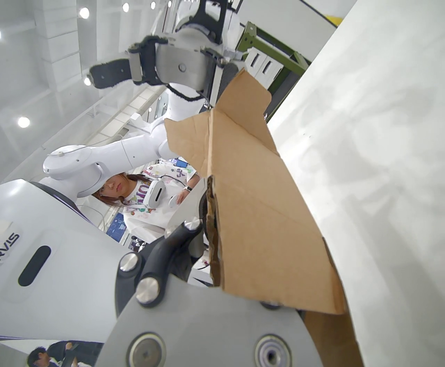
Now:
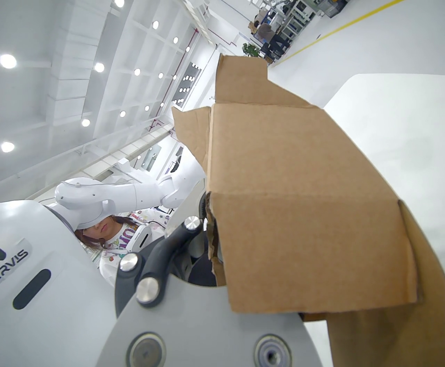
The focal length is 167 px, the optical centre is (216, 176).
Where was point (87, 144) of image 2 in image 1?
[96, 104]
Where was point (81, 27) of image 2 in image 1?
out of view
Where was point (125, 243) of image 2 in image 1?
[142, 198]
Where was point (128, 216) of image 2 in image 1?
[141, 173]
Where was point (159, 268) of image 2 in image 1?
on the gripper
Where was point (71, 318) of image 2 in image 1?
[81, 284]
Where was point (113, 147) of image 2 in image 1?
[122, 103]
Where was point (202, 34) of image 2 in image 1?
out of view
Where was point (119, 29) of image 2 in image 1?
out of view
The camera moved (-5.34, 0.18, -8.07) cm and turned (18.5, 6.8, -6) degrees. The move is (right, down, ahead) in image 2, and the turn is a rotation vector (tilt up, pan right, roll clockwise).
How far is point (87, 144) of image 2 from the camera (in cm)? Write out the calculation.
Match in image 1: (96, 104)
Lens distortion: small
Corrected for the turn = (96, 104) rotated by (-18.5, -6.8, 6) degrees = (83, 146)
Disparity in x = 83 - 87 = -4 px, too small to triangulate
Depth by eye ≈ 489.6 cm
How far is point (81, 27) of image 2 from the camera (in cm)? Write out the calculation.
Match in image 1: out of view, so can't triangulate
Depth by eye ≈ 311.5 cm
